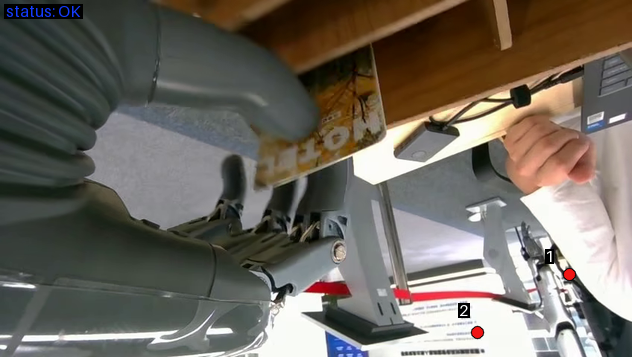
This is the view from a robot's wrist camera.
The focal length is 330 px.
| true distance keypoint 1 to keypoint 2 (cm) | 704 |
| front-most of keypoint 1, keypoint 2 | keypoint 1 |
